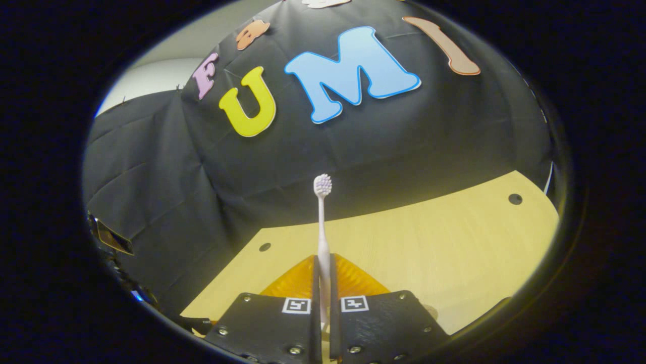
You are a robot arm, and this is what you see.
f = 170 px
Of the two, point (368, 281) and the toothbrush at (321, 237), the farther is the toothbrush at (321, 237).
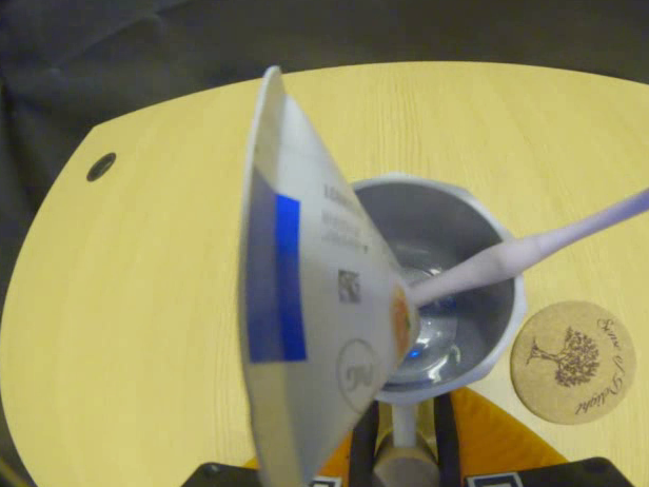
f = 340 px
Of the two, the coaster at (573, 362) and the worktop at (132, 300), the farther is the worktop.
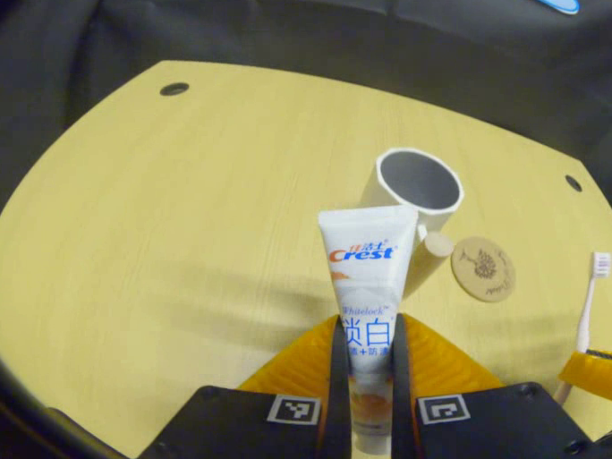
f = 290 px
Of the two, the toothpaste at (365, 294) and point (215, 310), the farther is point (215, 310).
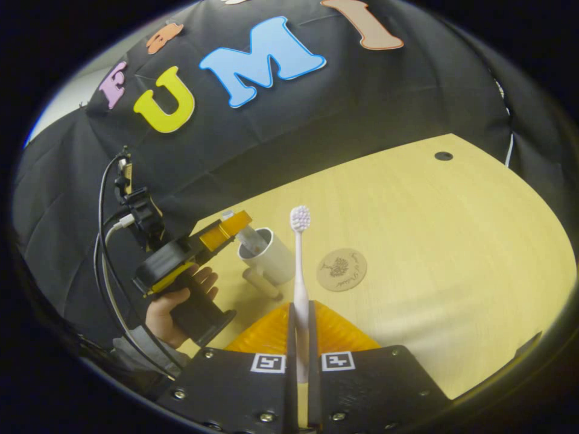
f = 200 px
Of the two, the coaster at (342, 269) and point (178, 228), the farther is point (178, 228).
